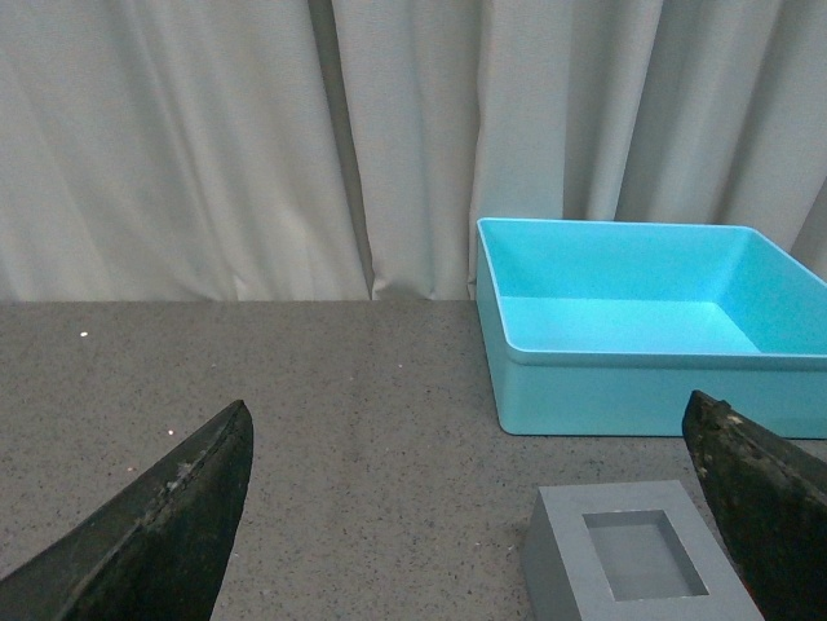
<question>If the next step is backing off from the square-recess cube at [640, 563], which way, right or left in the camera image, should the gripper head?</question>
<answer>left</answer>
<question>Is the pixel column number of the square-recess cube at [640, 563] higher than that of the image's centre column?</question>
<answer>yes</answer>
